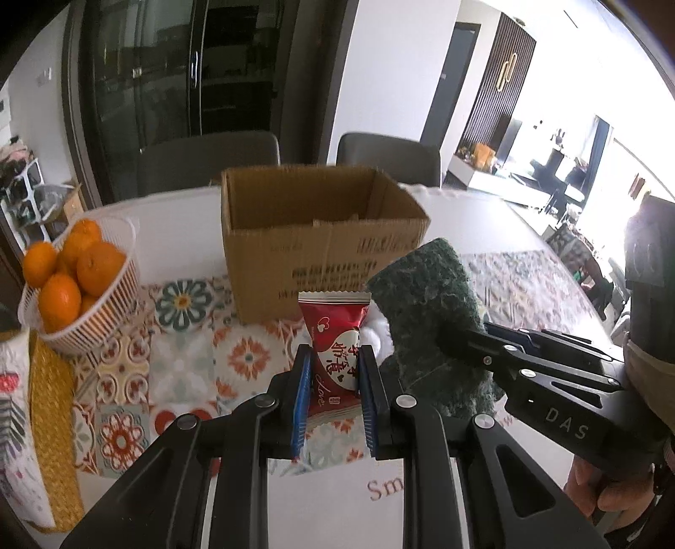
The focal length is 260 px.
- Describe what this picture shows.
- A gripper holds a small red packet over a dining table with a patterned covering, a cardboard box and a basket of fruit, while a second hand-held gripper on the right holds a dark green cloth-like item.
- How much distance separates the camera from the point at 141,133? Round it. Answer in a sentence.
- I'd say 0.96 m.
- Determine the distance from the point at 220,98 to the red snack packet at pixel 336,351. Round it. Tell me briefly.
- About 3.29 m apart.
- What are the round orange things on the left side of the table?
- They look like oranges.
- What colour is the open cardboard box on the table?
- The cardboard box is brown.
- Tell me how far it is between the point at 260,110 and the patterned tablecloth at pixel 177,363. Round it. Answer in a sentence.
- The distance is about 3.15 m.
